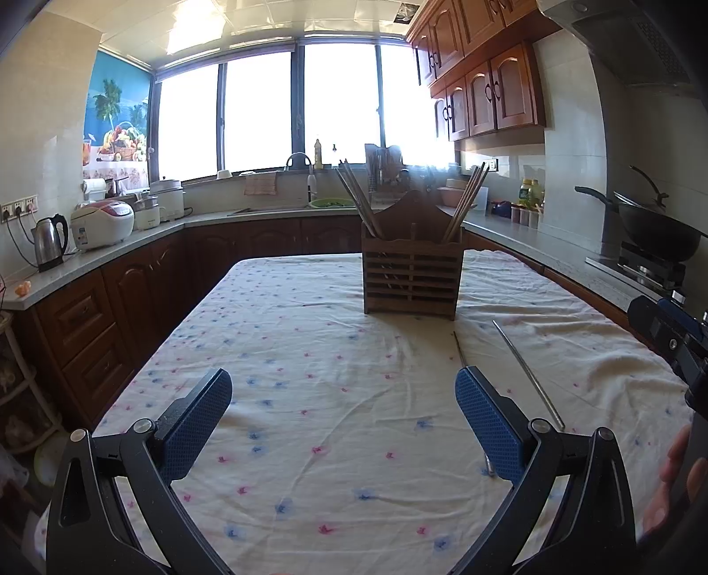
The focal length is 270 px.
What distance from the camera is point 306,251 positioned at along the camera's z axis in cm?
148.3

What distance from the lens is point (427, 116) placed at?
177.8 centimetres

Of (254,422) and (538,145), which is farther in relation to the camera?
(538,145)

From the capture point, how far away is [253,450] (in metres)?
0.19

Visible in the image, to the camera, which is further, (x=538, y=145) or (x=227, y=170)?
(x=227, y=170)

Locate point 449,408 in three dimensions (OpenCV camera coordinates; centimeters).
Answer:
(10.2, 11.1, 22.4)

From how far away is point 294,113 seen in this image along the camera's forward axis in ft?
5.92

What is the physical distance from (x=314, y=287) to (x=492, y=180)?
1.67m

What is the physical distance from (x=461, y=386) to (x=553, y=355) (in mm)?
290

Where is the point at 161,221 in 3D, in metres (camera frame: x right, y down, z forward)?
(-1.203, -0.464, 1.506)

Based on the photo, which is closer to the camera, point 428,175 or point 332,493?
point 332,493

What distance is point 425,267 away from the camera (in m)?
0.37

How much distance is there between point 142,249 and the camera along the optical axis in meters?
1.01

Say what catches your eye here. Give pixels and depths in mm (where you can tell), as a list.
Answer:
- steel kettle (50, 241)
- white rice cooker (103, 226)
- black wok (659, 230)
- slatted wooden utensil holder (413, 274): 377 mm
- floral tablecloth (310, 354): 315 mm
- sink tap (311, 181): 1722 mm

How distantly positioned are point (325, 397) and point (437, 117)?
2088 mm

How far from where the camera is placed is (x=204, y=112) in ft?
5.67

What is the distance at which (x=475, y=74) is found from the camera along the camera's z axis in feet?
3.32

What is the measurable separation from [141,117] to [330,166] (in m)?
1.74
